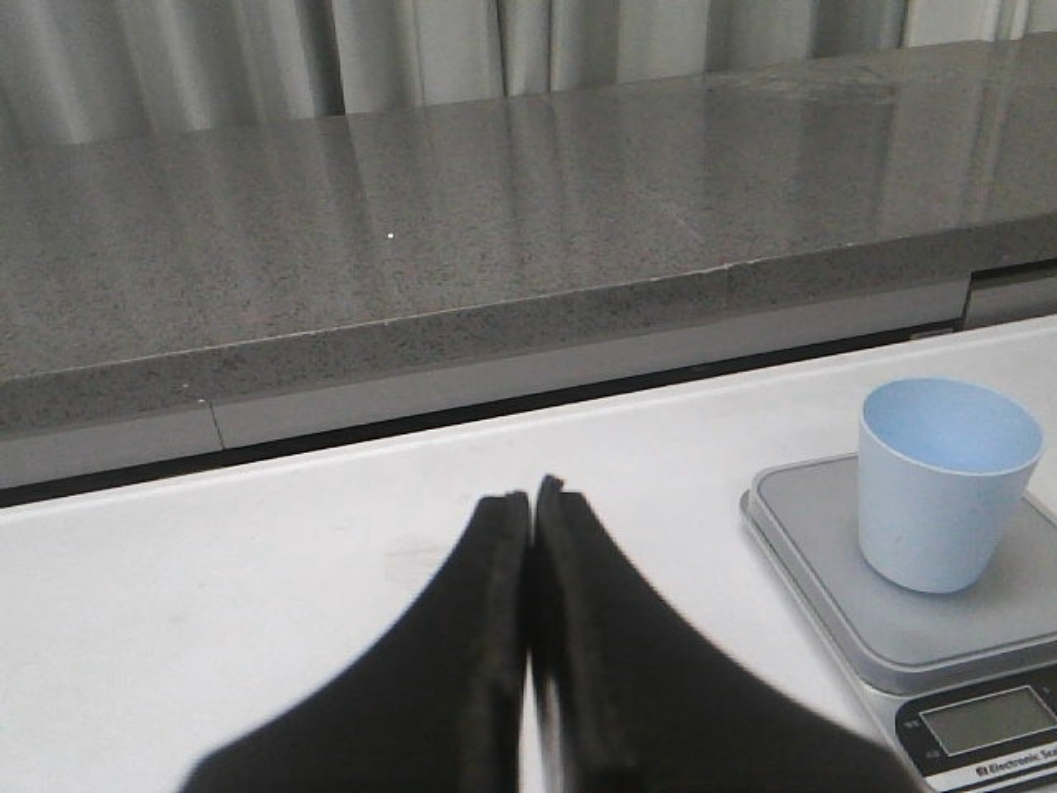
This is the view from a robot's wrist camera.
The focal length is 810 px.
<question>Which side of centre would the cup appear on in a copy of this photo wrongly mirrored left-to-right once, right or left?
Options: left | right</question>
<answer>left</answer>
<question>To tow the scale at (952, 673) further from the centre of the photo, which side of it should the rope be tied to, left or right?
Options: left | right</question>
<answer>right</answer>
